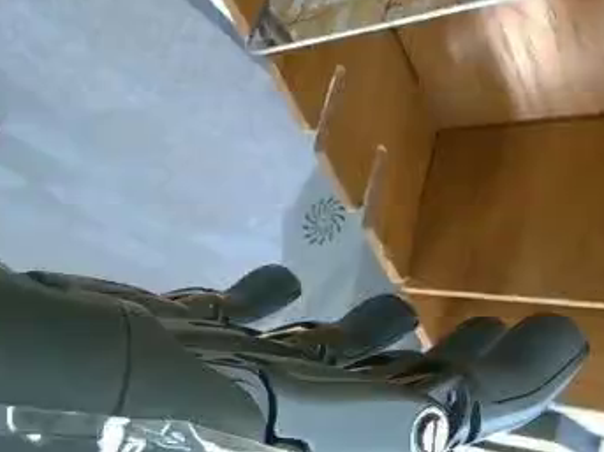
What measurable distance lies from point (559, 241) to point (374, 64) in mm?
67

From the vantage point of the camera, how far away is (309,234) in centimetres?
127.9

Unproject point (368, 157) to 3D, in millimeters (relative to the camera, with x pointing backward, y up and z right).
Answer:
(-200, 18, 18)

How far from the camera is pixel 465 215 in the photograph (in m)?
0.204

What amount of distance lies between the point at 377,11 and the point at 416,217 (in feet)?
0.370

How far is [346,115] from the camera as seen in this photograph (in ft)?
0.634

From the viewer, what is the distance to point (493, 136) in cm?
20.9

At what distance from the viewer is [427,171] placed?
0.219 m

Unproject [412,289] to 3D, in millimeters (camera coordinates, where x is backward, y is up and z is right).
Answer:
(-204, -17, 30)

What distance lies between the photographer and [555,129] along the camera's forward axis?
0.198 m

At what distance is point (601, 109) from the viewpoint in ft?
0.623

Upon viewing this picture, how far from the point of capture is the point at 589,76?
0.607ft

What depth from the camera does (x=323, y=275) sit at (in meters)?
1.221

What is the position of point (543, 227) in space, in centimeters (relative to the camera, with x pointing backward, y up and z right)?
(-18.7, 0.0, 6.0)
